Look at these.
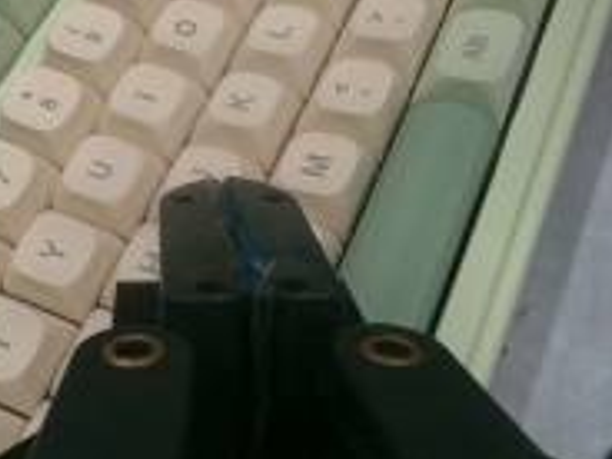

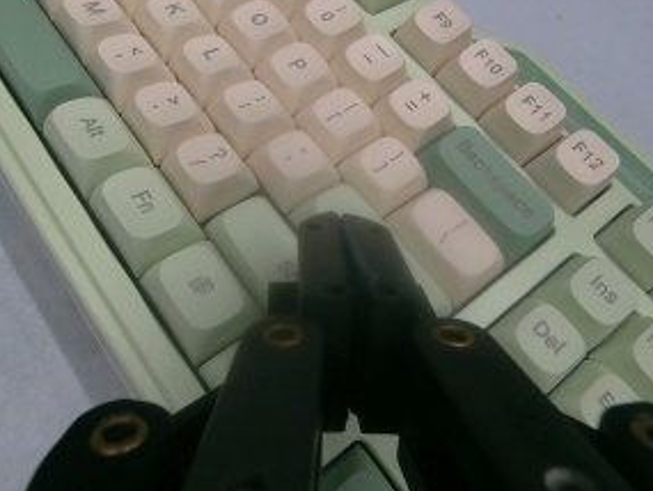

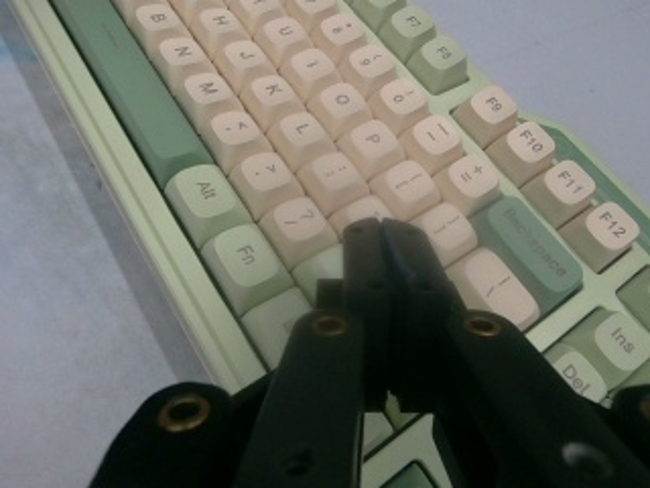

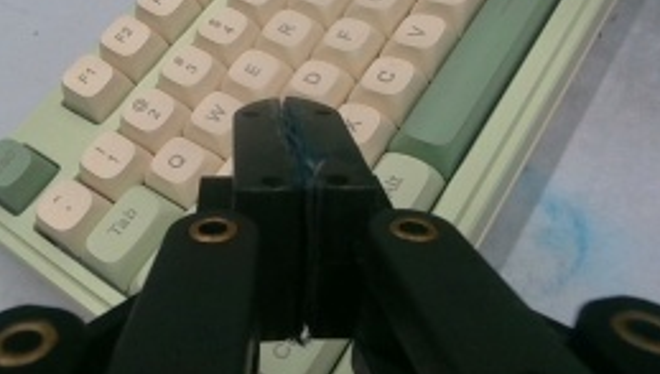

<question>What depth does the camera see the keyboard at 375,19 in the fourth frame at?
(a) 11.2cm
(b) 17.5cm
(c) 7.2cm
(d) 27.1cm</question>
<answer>b</answer>
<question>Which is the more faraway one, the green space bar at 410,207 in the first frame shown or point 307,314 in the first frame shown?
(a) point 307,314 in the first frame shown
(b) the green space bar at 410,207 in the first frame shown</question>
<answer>b</answer>
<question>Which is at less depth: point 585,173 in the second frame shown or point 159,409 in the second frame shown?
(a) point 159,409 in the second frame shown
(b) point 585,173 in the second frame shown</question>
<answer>a</answer>
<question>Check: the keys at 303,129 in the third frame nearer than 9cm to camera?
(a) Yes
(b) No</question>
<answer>b</answer>
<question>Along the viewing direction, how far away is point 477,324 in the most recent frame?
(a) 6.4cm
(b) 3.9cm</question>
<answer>a</answer>
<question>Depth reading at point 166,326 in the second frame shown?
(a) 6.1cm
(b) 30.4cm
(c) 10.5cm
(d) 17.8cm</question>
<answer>c</answer>
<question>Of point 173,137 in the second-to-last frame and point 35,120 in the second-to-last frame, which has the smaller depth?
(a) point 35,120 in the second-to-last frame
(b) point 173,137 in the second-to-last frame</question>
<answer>b</answer>
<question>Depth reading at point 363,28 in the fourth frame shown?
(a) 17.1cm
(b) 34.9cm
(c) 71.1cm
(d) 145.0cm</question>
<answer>a</answer>
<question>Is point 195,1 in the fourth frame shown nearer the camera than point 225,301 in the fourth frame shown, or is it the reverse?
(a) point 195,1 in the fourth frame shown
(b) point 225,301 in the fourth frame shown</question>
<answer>b</answer>
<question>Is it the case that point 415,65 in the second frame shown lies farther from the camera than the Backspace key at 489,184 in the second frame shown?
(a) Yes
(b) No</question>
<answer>a</answer>
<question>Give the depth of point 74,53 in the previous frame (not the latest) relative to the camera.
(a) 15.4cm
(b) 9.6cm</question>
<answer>a</answer>
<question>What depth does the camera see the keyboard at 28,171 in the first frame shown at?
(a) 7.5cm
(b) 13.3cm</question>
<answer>b</answer>
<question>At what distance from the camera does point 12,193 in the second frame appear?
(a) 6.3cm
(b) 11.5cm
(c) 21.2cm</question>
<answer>b</answer>
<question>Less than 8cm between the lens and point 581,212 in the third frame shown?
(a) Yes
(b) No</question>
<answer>b</answer>
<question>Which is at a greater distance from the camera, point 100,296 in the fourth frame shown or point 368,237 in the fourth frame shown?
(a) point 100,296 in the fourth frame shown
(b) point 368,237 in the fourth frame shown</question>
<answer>a</answer>
